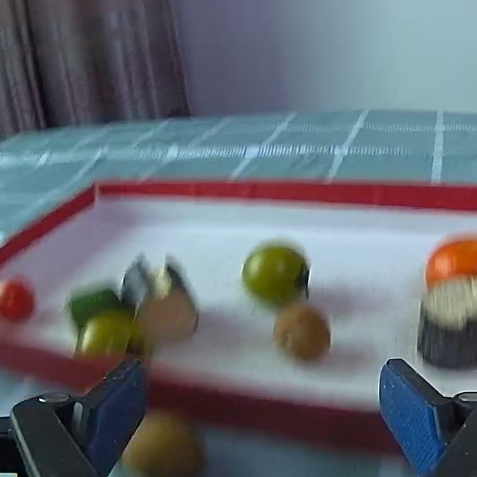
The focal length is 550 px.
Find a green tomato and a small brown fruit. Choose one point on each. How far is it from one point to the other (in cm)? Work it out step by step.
Green tomato: pixel (274, 271), depth ≈ 27.6 cm
Small brown fruit: pixel (301, 331), depth ≈ 23.7 cm
Gap in the image plane ≈ 2.6 cm
Depth gap = 27.6 − 23.7 = 3.9 cm
Straight-line distance = √(gap in the image plane² + depth gap²) = √(2.6² + 3.9²) = 4.7 cm
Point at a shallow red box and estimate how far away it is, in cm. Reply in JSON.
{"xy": [241, 414], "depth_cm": 19.7}
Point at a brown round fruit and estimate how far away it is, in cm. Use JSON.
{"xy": [164, 456], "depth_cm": 18.1}
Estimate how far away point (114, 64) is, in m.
1.288
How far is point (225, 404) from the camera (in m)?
0.197
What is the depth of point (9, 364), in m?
0.252
